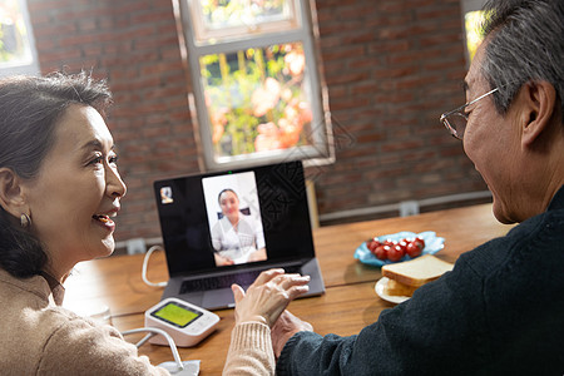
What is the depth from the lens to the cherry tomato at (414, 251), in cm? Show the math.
Edges: (413, 241), (413, 258)
True size across the view ≈ 5.2 cm
Size in the image = 258 - 241 = 17 px
Focal length ≈ 500 px
Distance = focal length × true size / size in the image = 500 × 5.2 / 17 = 152.9 cm
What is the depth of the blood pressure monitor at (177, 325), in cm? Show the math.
Edges: (143, 319), (217, 327)
True size across the view ≈ 18.6 cm
Size in the image = √((217 - 143)² + (327 - 319)²) = 74 px
Distance = focal length × true size / size in the image = 500 × 18.6 / 74 = 125.7 cm
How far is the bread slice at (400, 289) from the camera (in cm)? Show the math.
Edges: (385, 285), (412, 294)
True size across the view ≈ 7.4 cm
Size in the image = √((412 - 385)² + (294 - 285)²) = 28 px
Distance = focal length × true size / size in the image = 500 × 7.4 / 28 = 132.1 cm
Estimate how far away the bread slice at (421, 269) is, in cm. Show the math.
Edges: (389, 279), (451, 263)
True size across the view ≈ 16.7 cm
Size in the image = √((451 - 389)² + (279 - 263)²) = 64 px
Distance = focal length × true size / size in the image = 500 × 16.7 / 64 = 130.5 cm
